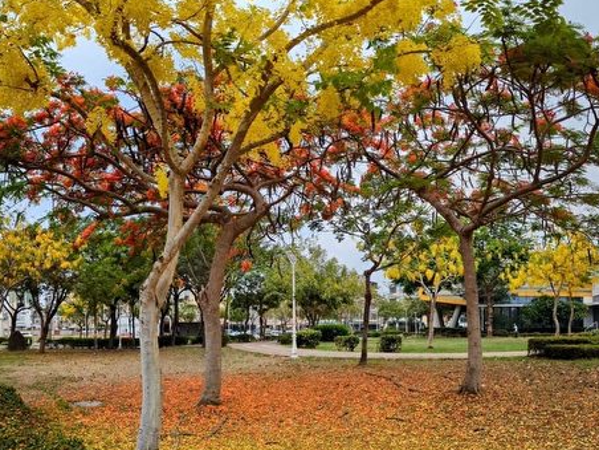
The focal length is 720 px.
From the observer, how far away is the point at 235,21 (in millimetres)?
6639

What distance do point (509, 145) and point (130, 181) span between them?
7051mm

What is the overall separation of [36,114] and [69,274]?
24.5m

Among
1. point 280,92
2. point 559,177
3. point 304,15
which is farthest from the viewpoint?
point 559,177

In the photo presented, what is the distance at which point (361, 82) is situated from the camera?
19.7 ft

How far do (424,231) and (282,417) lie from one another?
30.6ft

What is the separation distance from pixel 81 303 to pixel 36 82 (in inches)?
1368

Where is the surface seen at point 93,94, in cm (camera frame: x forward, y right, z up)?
(1021, -296, 186)

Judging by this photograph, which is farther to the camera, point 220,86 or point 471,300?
point 471,300

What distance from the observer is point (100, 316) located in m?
58.7

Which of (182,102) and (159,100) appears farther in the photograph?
(182,102)

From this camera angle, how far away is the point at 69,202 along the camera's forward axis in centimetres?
1321

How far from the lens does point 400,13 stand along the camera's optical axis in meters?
6.19

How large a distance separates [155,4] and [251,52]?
1.07m

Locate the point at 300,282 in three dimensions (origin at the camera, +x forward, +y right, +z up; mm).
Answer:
(47541, 36, -3764)

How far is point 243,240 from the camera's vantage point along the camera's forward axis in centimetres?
2149

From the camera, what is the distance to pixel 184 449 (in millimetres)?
8812

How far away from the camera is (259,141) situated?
793 centimetres

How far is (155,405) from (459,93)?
7118 mm

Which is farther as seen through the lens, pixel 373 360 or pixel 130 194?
pixel 373 360

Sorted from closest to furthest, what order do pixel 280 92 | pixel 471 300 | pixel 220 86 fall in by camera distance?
pixel 280 92, pixel 220 86, pixel 471 300

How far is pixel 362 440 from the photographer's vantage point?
372 inches

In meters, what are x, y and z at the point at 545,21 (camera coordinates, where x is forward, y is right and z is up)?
(8.96, 3.01, 2.49)
